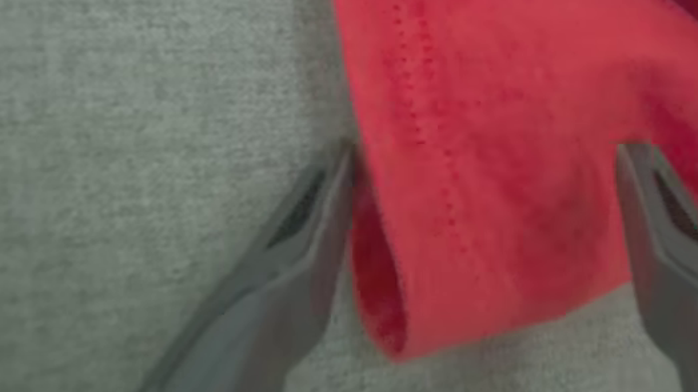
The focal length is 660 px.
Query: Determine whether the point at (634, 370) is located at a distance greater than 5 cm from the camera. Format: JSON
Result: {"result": true}
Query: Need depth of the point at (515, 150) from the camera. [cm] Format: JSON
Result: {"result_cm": 9.5}
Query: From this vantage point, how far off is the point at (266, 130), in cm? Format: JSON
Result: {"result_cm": 10.4}
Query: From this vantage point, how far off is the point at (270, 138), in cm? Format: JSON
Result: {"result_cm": 10.4}
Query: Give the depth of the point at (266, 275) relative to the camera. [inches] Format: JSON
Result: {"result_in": 3.2}
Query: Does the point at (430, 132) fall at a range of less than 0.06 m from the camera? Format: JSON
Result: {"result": false}
